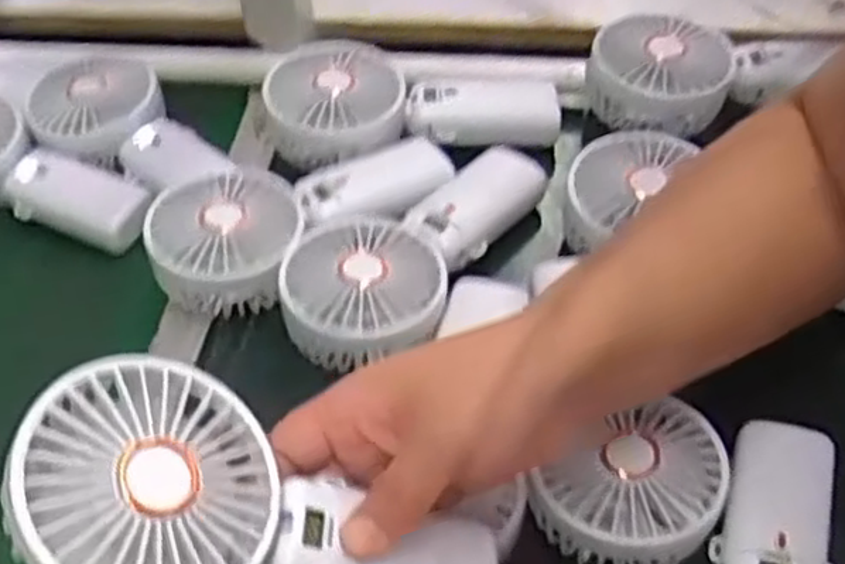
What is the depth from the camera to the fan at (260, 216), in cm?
56.0
